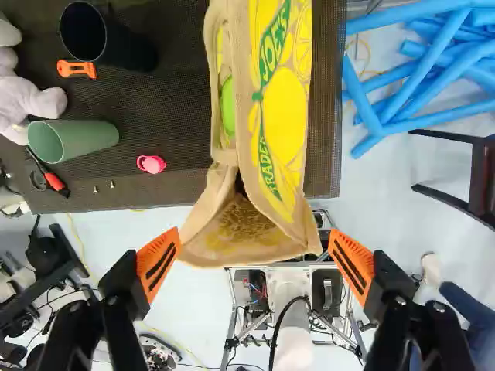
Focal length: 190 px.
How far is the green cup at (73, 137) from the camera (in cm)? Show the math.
Actual span: about 8.3 cm
Edge pixels: (73, 120), (73, 158)
Apparent span = 158 - 120 = 38 px
Depth = focal length * actual span / apparent span = 190 * 8.3 / 38 = 41.5 cm
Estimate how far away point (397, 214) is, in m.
1.204
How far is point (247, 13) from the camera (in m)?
0.184
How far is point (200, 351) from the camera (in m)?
1.985
